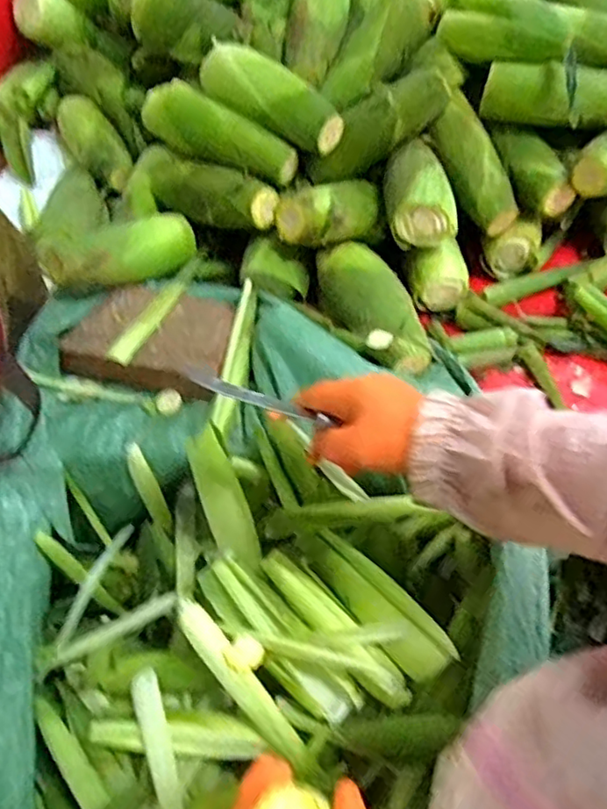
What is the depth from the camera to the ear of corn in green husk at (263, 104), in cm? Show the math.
Opposite edges: (204, 57), (341, 138)
Actual size across the view ≈ 19.3 cm
Size in the image = √((341 - 204)² + (138 - 57)²) = 159 px
Focal length ≈ 620 px
Distance from the camera = focal length × actual size / size in the image = 620 × 19.3 / 159 = 75.3 cm
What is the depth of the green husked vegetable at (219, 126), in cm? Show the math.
Opposite edges: (146, 96), (290, 181)
Actual size across the view ≈ 20.8 cm
Size in the image = √((290 - 146)² + (181 - 96)²) = 167 px
Distance from the camera = focal length × actual size / size in the image = 620 × 20.8 / 167 = 77.2 cm
